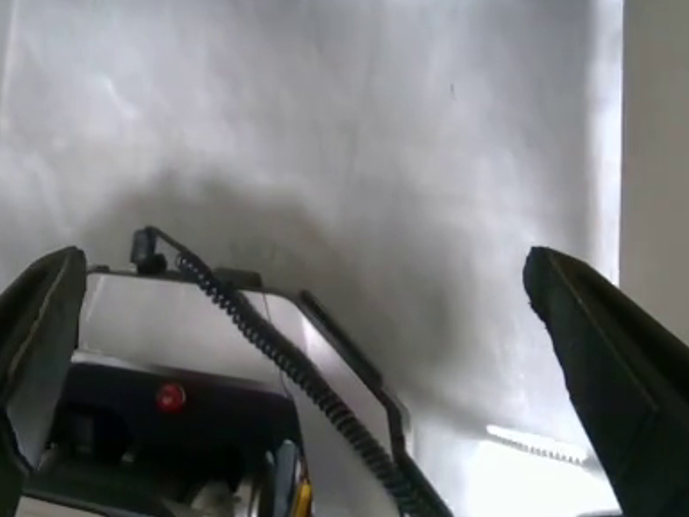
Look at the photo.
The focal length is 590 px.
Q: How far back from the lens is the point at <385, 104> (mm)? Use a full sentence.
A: From where the picture was taken, the point at <385, 104> is about 798 millimetres away.
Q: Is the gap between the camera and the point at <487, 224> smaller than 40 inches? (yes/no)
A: Yes.
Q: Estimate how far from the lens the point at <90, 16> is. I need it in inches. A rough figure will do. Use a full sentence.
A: The distance from the camera to the point at <90, 16> is 33 inches.
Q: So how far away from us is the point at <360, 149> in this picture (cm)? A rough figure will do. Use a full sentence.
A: Looking through the camera, the point at <360, 149> is about 80 centimetres away.
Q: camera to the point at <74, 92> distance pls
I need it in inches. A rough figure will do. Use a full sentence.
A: Seen from the camera, the point at <74, 92> lies at a depth of 34 inches.
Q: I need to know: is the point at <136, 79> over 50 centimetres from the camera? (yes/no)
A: Yes.
